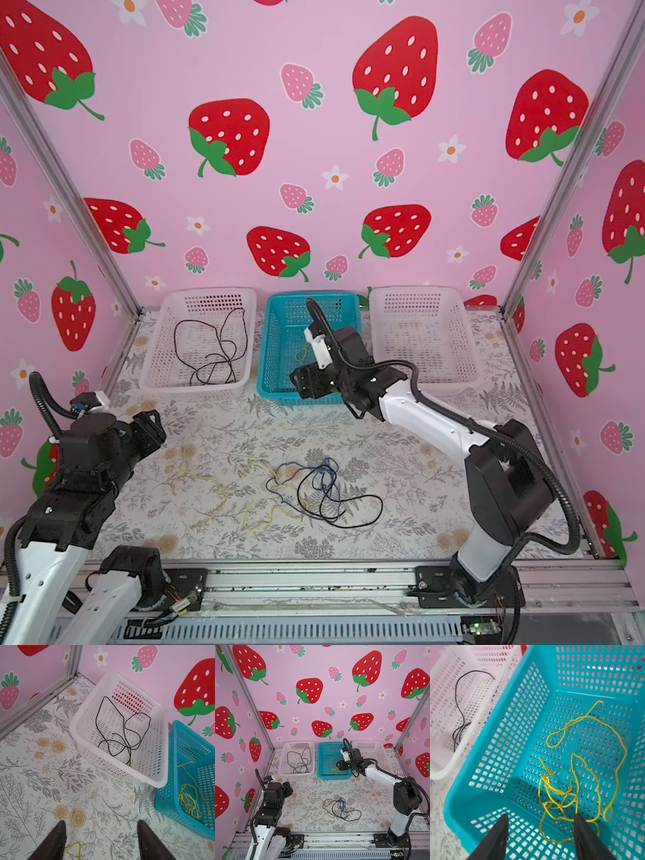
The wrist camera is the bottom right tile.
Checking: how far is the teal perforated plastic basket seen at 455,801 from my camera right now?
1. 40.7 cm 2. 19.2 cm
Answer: 2
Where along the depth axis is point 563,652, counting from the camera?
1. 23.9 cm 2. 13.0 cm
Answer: 1
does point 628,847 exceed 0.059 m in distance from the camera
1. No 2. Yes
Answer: 2
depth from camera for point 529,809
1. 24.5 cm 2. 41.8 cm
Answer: 1
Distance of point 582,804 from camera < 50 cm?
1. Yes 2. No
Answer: 1
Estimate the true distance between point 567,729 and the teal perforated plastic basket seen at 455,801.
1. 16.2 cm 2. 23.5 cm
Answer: 2
